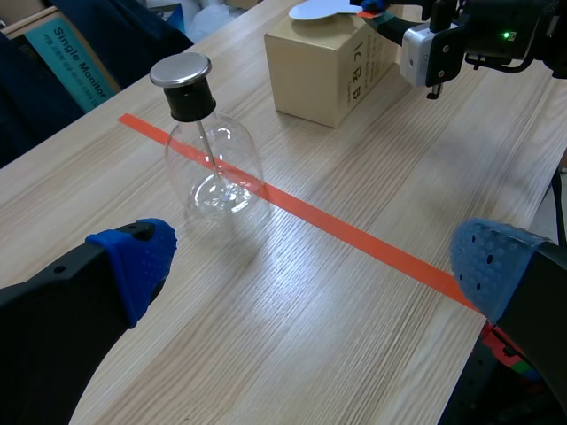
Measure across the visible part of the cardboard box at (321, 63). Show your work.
Physical size ≈ 13.7 cm
Edge pixels: (276, 25), (361, 98)
Apparent size = sqrt((361 - 276)^2 + (98 - 25)^2) = 112 px
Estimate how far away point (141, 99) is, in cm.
54.0
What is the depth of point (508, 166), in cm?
36.7
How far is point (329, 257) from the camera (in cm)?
32.9
